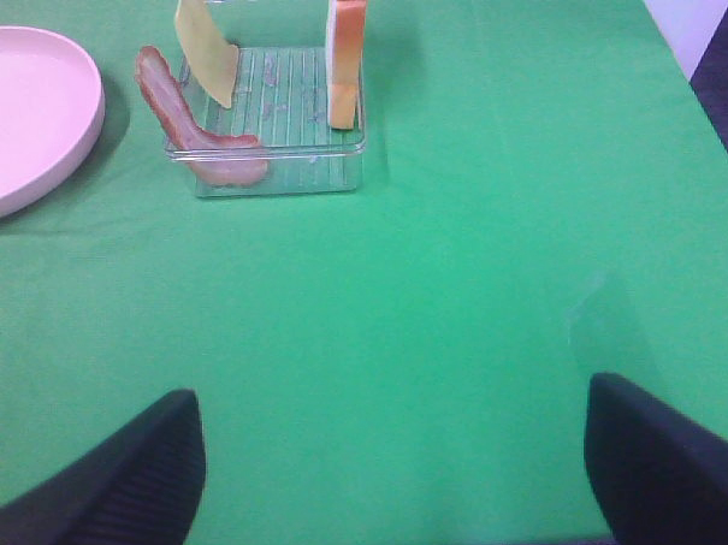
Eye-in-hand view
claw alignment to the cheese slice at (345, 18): 0.018 m to the left, then 0.082 m up
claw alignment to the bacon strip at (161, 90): 0.138 m to the left, then 0.039 m up
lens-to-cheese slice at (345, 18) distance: 0.387 m
